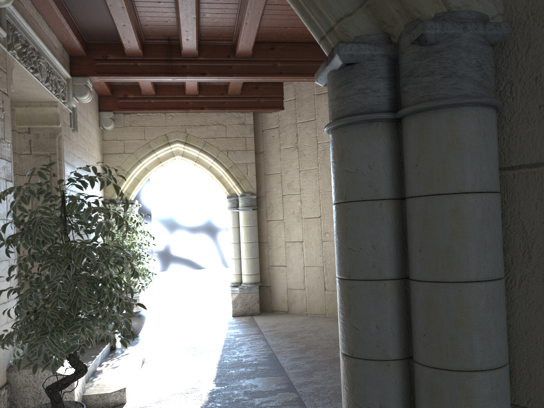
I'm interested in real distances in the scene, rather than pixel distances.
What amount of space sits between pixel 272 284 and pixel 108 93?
3.50 metres

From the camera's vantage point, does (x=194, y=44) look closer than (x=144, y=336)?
Yes

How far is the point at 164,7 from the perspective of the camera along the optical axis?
15.2ft

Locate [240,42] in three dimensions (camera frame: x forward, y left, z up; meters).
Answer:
(5.06, 0.33, 1.65)

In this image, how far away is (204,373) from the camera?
4.15 metres

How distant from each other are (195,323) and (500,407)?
5.66 m

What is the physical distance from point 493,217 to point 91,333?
6.27ft

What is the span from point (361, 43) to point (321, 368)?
3.33 meters

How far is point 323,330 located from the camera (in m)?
5.70

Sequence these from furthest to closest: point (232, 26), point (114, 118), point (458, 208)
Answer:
point (114, 118)
point (232, 26)
point (458, 208)

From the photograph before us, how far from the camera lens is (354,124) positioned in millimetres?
1438

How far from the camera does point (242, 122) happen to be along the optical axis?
7111 mm

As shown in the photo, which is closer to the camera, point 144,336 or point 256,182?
point 144,336

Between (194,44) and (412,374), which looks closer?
(412,374)

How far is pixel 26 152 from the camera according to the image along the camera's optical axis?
185 inches

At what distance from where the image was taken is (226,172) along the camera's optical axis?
7025 millimetres

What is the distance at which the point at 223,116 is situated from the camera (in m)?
7.07

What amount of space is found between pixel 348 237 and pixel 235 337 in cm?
436

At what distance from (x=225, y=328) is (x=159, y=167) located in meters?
2.54

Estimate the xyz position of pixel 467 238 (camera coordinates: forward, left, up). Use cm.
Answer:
(126, -51, -9)

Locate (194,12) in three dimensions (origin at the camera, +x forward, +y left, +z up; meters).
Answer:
(4.35, 0.68, 1.68)

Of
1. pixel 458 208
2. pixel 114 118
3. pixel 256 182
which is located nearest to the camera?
pixel 458 208

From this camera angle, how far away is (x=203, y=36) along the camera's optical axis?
17.5ft
